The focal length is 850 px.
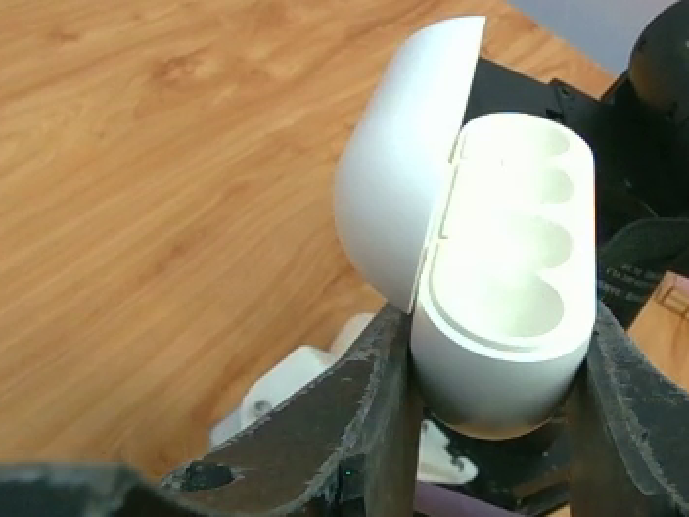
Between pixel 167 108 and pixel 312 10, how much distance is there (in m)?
0.188

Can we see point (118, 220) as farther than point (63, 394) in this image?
Yes

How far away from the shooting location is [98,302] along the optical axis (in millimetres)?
469

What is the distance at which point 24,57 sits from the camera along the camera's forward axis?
1.871ft

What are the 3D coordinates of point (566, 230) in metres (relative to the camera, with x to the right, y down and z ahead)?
(0.033, -0.004, 0.122)

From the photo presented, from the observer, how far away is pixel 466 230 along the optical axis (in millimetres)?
122

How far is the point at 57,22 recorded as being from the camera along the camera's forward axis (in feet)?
1.976

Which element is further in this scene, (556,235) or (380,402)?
(556,235)

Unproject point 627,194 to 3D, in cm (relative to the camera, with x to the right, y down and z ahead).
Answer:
(9.0, -2.0, 26.0)

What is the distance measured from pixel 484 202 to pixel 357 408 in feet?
0.143

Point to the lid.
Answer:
[402,153]

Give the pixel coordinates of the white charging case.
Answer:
[507,292]

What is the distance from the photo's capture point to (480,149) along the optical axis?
0.446ft

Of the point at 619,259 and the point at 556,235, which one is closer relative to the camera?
the point at 556,235

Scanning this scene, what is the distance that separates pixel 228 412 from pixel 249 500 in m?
0.382

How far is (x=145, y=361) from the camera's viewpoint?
0.453 m

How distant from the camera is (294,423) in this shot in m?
0.094

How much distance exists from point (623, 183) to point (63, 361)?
11.57 inches

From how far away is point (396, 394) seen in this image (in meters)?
0.105
